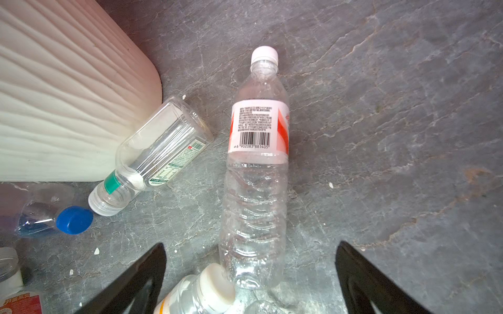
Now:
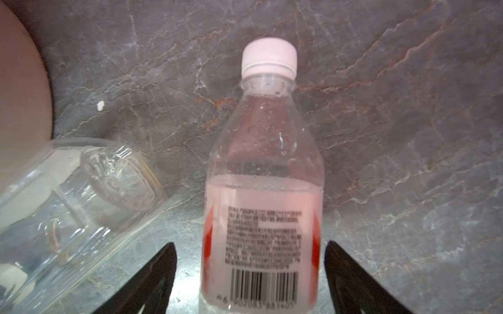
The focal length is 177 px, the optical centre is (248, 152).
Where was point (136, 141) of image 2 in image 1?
[199, 112]
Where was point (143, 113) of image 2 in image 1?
[203, 98]
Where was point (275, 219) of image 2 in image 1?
[259, 110]
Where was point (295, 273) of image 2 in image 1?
[268, 133]
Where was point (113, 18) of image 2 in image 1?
[193, 57]
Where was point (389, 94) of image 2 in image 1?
[344, 71]
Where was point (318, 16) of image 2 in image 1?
[297, 38]
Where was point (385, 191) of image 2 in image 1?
[347, 128]
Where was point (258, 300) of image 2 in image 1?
[251, 144]
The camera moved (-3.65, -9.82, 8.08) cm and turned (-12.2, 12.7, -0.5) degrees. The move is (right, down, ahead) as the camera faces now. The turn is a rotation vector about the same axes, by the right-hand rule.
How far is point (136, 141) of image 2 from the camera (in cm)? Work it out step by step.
Match in image 1: (199, 112)
Lens distortion: small
Without the rotation = (199, 112) rotated by (12.2, -12.7, 0.5) degrees = (147, 63)
Shift in y = 63 - 141 = -78 px
Pixels from centre = 63 - 152 = -89 px
Depth = (focal length · move down - pixels from centre · move ahead) / shift = (177 · (-9.82) - (-89) · 8.08) / (-78) = (-1738.14 - (-719.12)) / (-78) = -1019.02 / (-78) = 13.1 cm
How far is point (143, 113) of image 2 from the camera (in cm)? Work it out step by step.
Match in image 1: (203, 98)
Lens distortion: small
Without the rotation = (203, 98) rotated by (12.2, -12.7, 0.5) degrees = (151, 45)
Shift in y = 45 - 113 = -68 px
Pixels from centre = 45 - 152 = -107 px
Depth = (focal length · move down - pixels from centre · move ahead) / shift = (177 · (-9.82) - (-107) · 8.08) / (-68) = (-1738.14 - (-864.56)) / (-68) = -873.58 / (-68) = 12.8 cm
